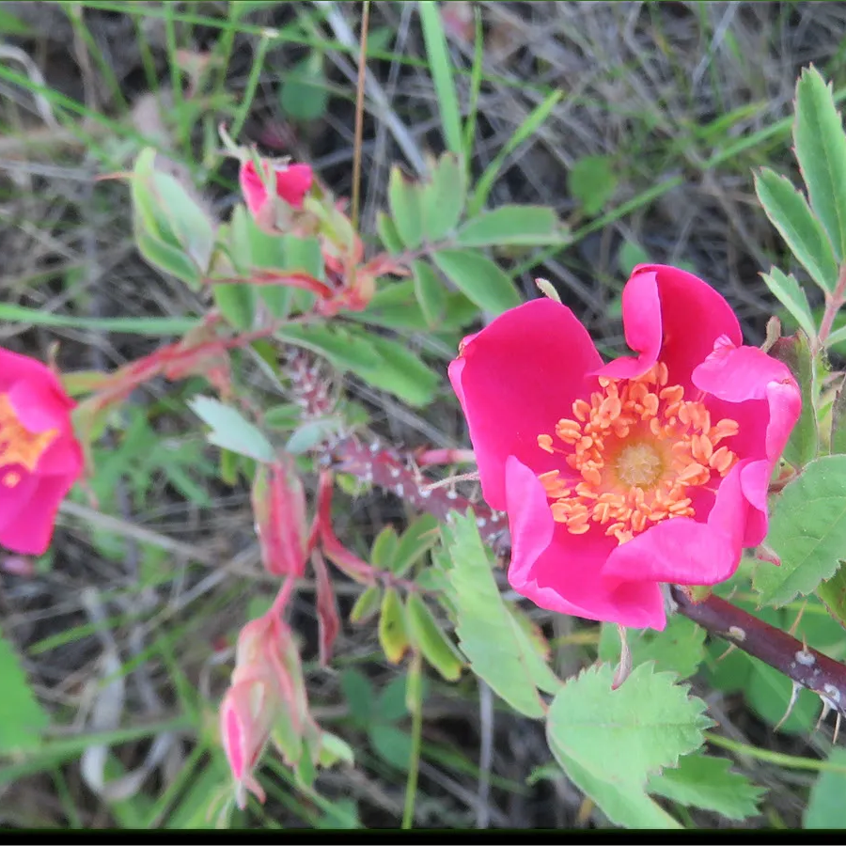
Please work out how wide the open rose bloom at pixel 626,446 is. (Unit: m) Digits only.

0.051

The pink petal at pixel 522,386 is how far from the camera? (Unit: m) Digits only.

0.180

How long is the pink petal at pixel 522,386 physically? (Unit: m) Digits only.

0.030

